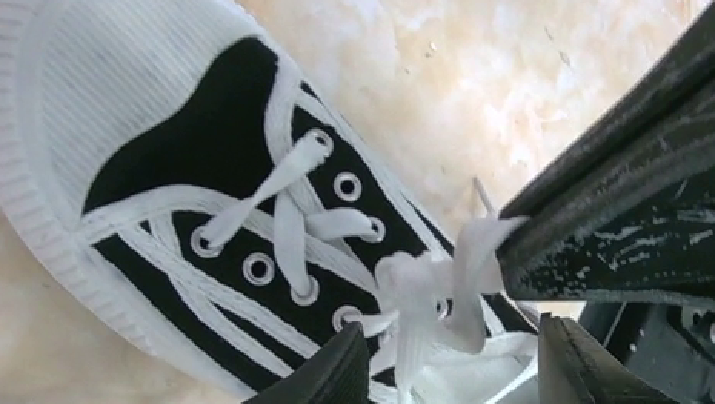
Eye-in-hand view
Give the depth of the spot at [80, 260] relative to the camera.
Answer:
19.1 centimetres.
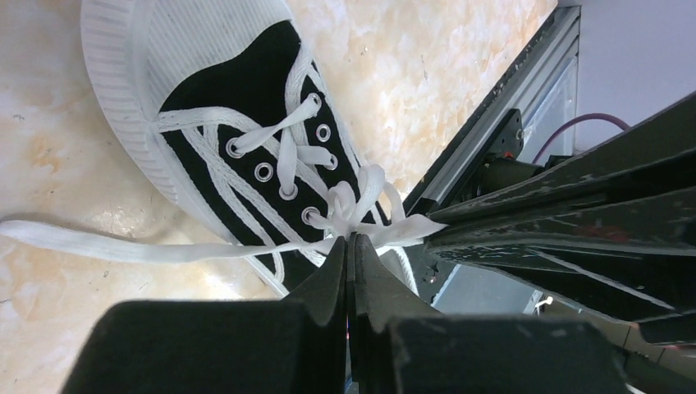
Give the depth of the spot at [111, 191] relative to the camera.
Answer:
16.5 centimetres.
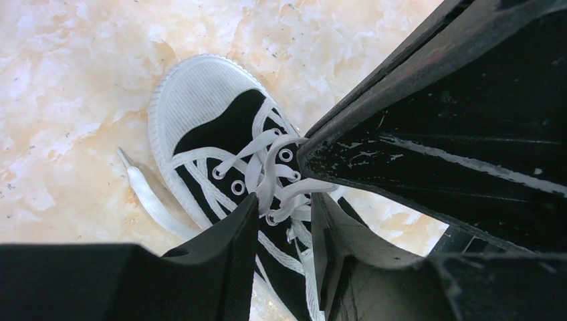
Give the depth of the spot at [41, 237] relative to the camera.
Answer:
18.9 centimetres.
